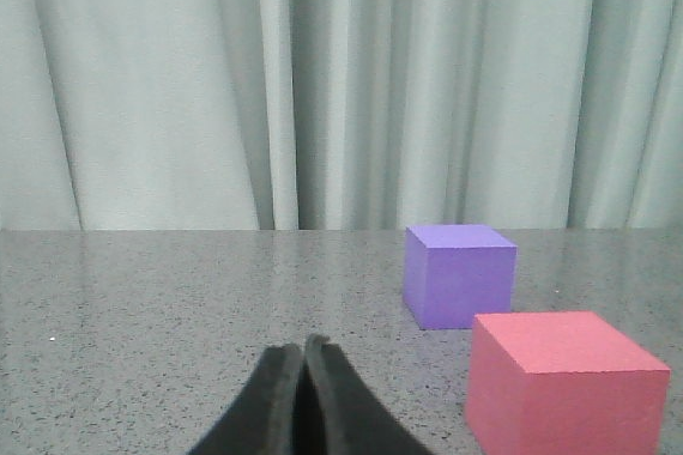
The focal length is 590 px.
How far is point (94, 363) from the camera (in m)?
0.361
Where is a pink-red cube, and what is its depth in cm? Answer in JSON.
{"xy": [564, 406], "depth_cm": 23.7}
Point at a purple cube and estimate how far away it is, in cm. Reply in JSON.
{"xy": [458, 265], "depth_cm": 39.4}
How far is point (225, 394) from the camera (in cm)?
32.4
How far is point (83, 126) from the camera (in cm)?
63.5
